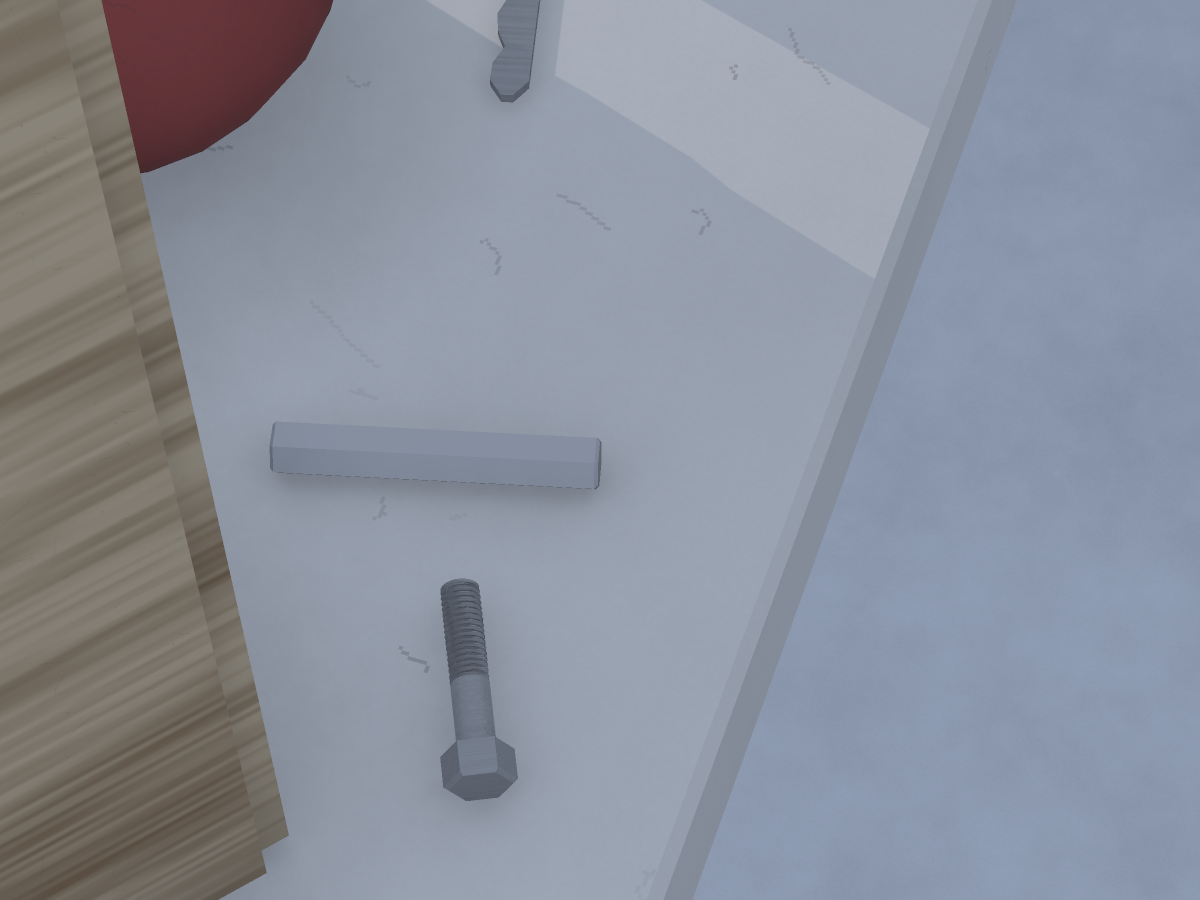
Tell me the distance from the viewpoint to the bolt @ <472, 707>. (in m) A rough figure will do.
0.55
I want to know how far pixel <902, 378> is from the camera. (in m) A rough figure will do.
1.68
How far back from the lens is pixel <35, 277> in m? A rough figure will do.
0.41
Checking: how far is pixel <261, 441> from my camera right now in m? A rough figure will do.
0.58
